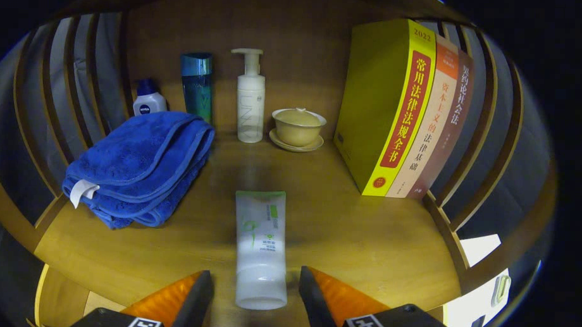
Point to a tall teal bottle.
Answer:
(197,84)

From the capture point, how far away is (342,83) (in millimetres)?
371

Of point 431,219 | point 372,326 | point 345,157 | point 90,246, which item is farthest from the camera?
point 345,157

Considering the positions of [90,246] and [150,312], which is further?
[90,246]

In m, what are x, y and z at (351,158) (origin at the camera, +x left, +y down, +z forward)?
(-0.101, -0.012, 0.339)

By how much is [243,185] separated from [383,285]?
22.6cm

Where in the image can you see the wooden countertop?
[352, 229]

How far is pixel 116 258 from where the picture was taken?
0.136m

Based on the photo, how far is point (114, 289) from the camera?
4.12 inches

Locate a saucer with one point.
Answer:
[291, 148]

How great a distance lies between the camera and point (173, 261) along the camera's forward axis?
15.4 centimetres

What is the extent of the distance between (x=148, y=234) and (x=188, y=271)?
71 mm

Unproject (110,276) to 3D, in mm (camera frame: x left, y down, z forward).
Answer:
(177, 123, 116)

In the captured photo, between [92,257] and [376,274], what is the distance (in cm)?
31.8

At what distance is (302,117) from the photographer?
14.88 inches

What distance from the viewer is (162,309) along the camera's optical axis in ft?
0.214

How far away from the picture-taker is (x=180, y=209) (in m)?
0.215

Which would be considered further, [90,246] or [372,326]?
[90,246]

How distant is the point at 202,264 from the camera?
0.523 feet

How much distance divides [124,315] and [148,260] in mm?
128
